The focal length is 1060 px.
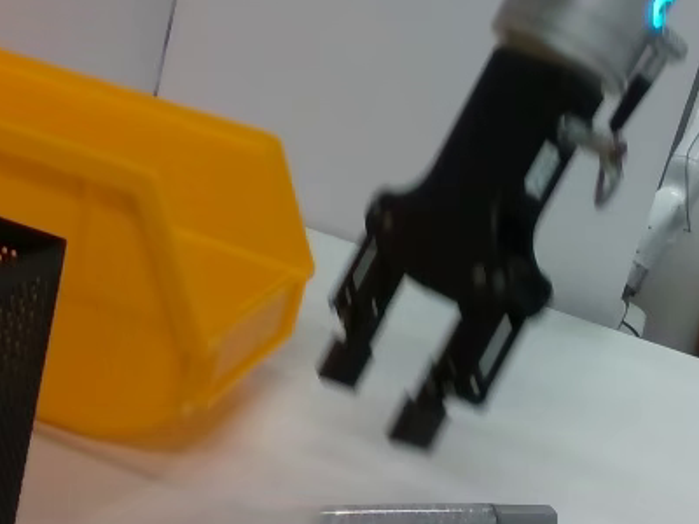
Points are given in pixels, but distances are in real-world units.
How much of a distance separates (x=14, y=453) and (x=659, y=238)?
6.239 ft

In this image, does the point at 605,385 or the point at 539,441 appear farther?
the point at 605,385

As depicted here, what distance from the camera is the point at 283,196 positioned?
0.524 metres

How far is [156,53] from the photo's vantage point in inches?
32.36

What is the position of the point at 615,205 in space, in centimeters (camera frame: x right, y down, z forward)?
(19.8, -4.2, 77.9)

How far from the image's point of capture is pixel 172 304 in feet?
1.334

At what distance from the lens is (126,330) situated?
0.418 meters

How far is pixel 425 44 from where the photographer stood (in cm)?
78.8

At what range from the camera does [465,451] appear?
0.515 m

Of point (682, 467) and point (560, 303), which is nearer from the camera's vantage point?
point (682, 467)

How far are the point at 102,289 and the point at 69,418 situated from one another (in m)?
0.062

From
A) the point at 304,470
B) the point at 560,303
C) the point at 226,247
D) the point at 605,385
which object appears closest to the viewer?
the point at 304,470

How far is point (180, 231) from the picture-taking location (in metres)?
0.535

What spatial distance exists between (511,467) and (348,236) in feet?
1.154

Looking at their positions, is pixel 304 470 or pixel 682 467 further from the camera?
pixel 682 467

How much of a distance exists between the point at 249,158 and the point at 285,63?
0.309 m

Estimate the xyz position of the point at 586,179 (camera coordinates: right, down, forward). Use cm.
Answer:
(17.5, -6.2, 77.9)

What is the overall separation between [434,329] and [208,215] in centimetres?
20.2

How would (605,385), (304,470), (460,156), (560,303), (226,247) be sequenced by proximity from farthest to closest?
1. (560,303)
2. (605,385)
3. (226,247)
4. (304,470)
5. (460,156)

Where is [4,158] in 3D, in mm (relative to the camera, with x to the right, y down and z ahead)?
(-128, -39, 409)

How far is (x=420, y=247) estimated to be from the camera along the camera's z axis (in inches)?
15.20

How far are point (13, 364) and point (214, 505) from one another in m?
0.123

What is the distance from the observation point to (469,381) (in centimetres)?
38.6
